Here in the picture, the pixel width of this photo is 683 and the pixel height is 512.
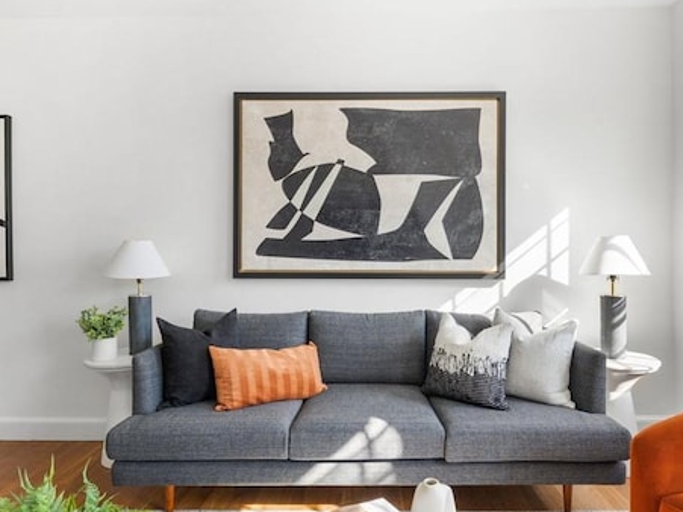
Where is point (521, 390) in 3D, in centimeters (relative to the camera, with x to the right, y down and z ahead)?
(90, 67, 272)

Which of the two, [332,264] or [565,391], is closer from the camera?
[565,391]

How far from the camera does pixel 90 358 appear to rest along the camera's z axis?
3326mm

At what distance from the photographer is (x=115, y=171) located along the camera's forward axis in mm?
3612

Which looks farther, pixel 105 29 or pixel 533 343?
pixel 105 29

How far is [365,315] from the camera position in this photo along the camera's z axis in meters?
3.19

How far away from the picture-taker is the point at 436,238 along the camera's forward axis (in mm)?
3446

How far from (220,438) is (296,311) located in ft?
3.88

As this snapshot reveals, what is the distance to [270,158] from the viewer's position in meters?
3.52

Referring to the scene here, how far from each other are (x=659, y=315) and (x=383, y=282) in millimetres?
1759

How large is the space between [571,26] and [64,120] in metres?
3.29

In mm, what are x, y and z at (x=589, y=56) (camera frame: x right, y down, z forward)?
(1570, -1255, 3457)

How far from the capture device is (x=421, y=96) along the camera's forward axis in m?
3.46

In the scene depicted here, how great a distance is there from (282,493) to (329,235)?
1.52 m

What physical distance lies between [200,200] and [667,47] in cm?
310

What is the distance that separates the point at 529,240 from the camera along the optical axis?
346 centimetres

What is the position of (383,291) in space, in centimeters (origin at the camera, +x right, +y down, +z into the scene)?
(27, 23, 351)

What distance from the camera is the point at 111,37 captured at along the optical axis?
3.62 m

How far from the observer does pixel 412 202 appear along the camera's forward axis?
3452 mm

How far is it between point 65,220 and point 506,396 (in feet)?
9.53
